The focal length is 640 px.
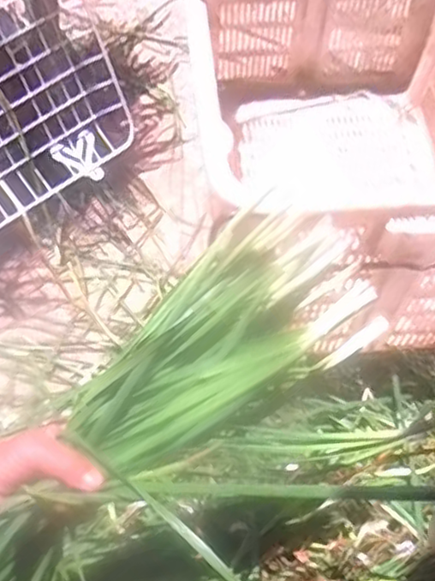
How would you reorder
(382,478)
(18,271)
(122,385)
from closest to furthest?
1. (122,385)
2. (382,478)
3. (18,271)

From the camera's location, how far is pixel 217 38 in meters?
1.305

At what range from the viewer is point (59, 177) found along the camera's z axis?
104.8 cm

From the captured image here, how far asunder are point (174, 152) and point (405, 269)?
23.85 inches

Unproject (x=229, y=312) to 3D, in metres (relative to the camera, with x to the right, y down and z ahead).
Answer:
(0.008, 0.018, 0.452)

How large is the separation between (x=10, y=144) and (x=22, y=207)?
86mm

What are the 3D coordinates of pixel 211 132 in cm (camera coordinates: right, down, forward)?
(-0.8, -15.8, 75.0)

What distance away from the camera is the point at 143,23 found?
150.2 centimetres

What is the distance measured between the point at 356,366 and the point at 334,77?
68.4 centimetres

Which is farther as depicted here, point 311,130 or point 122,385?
point 311,130

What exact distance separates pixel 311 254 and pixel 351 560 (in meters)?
0.346

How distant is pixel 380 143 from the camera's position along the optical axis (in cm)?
132.6

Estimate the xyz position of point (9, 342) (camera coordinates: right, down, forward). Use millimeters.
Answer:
(-335, 87, 1024)

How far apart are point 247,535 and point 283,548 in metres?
0.040

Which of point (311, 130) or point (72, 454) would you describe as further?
point (311, 130)

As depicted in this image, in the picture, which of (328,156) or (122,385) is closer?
(122,385)

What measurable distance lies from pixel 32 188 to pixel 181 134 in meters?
0.379

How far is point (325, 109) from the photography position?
1356 millimetres

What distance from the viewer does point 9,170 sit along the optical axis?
1.006 m

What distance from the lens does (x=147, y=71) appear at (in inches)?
55.71

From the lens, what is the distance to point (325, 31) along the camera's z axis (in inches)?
53.41

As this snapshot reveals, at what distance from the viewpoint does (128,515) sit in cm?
69.1

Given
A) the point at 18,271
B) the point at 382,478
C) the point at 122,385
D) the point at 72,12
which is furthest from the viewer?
the point at 72,12
